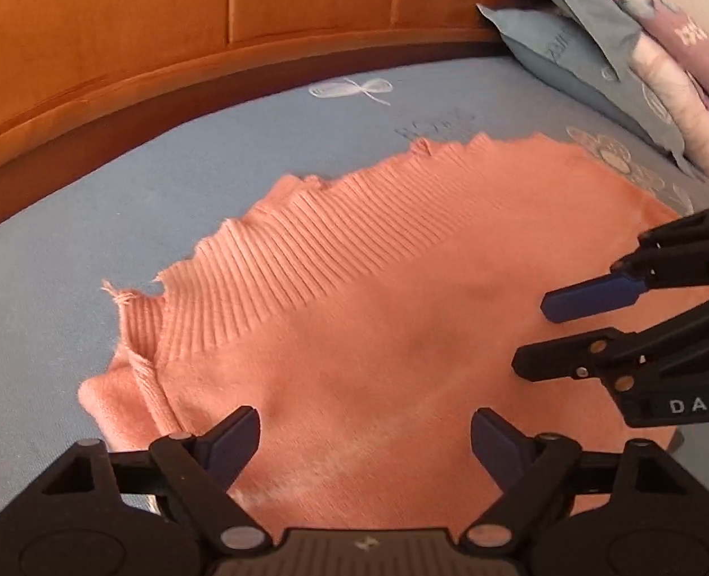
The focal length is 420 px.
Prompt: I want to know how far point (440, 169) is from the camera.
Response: approx. 31.8 centimeters

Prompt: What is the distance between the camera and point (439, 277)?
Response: approx. 23.2 centimeters

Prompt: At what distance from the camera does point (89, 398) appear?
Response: approx. 16.4 centimeters

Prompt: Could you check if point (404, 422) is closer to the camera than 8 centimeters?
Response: no

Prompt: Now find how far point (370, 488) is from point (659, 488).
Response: approx. 10.7 centimeters

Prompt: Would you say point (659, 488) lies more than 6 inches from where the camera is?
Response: no

